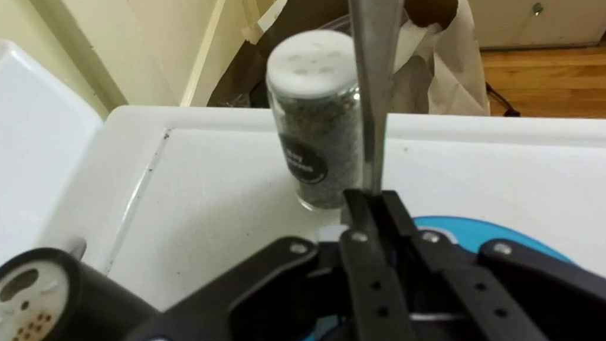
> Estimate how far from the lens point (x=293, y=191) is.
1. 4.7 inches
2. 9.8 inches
2
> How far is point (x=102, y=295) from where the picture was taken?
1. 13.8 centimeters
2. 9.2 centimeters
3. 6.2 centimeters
1
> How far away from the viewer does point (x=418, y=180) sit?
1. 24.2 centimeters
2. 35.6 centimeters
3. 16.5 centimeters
1
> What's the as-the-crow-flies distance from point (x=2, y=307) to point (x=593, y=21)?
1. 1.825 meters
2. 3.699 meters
1
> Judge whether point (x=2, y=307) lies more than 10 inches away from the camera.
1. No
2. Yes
1
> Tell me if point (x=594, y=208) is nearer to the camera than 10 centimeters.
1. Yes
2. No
2
